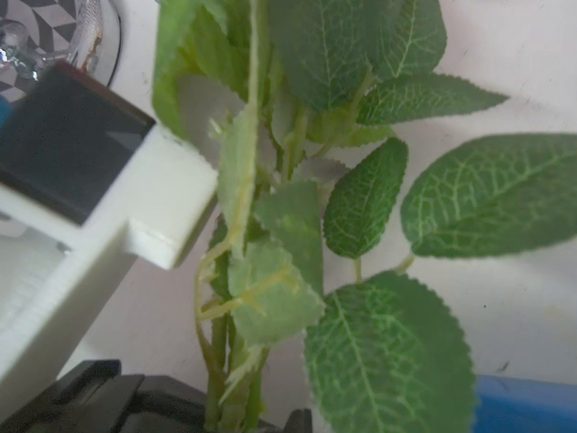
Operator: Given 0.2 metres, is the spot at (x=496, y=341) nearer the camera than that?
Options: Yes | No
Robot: Yes
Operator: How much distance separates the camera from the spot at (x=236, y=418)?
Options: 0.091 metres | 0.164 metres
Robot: 0.091 metres
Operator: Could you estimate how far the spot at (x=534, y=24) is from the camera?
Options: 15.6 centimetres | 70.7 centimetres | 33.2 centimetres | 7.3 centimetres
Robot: 15.6 centimetres
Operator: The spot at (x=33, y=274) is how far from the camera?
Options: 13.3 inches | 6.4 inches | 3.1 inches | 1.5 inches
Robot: 3.1 inches
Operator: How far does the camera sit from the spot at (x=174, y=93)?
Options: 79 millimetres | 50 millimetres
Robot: 79 millimetres
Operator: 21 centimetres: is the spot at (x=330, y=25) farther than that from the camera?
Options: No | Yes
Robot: No
